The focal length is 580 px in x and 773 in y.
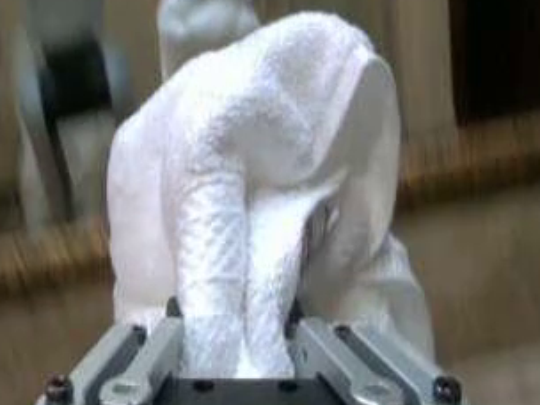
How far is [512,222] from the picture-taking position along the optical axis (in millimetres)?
532

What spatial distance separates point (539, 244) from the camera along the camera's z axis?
540mm

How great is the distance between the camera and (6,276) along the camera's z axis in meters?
0.478

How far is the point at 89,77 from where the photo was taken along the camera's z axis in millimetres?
1286

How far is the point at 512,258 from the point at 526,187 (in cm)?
5.0

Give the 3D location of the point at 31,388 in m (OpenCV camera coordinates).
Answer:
(-0.219, 0.127, 0.520)

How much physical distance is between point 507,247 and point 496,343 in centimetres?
7.1

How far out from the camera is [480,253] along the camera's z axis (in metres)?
0.536

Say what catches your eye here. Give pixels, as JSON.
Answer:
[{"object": "white towel", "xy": [249, 189]}]

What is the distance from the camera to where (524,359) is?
0.569m

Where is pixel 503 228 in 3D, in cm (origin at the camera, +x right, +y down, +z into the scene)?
(20.1, 1.5, 53.2)

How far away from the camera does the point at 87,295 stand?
503 millimetres

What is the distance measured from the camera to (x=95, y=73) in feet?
4.238
